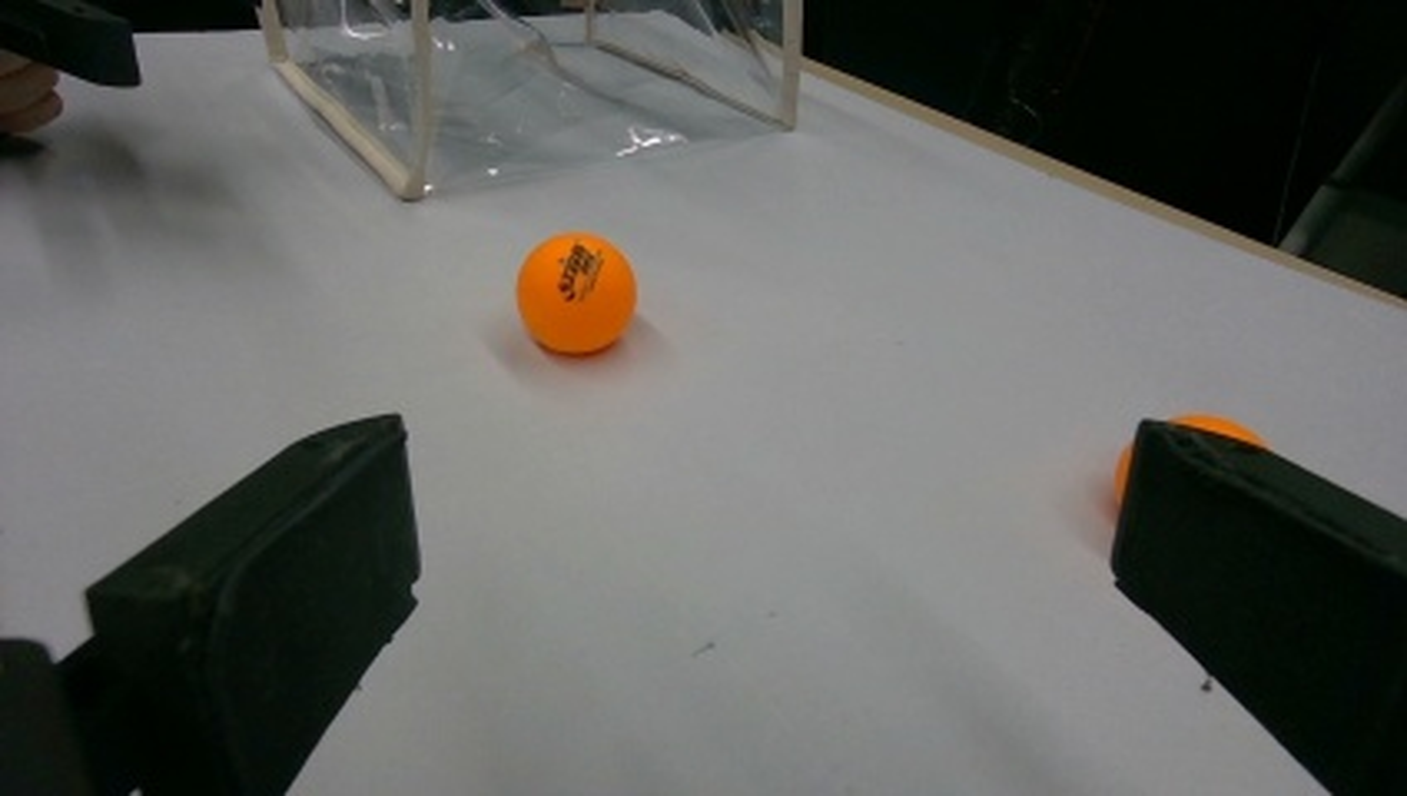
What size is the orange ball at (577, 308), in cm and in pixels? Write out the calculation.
Physical span: about 3.8 cm
Edges: (577, 233), (577, 353)
Apparent span = 353 - 233 = 120 px
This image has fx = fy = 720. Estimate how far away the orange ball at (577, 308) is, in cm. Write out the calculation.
Distance from the camera = focal length * physical span / apparent span = 720 * 3.8 / 120 = 22.8 cm
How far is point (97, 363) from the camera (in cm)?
21.9
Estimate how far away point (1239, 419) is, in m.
0.265
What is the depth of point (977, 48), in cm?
151.0
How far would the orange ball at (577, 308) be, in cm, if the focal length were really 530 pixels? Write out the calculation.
Distance from the camera = focal length * physical span / apparent span = 530 * 3.8 / 120 = 16.8 cm
